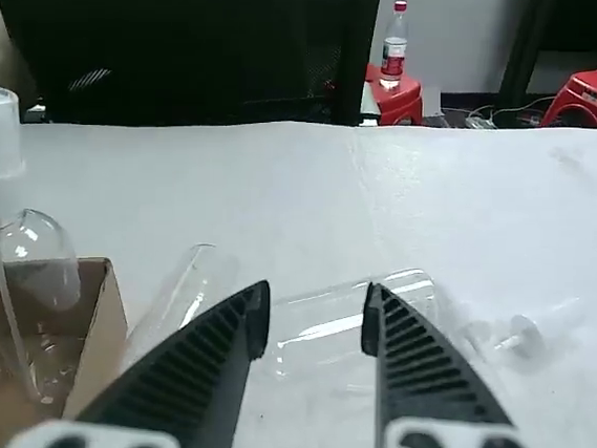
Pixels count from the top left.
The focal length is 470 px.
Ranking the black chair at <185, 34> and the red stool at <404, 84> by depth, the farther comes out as the red stool.
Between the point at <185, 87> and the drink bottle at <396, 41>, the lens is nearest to the point at <185, 87>.
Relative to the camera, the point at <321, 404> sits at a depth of 229 mm.
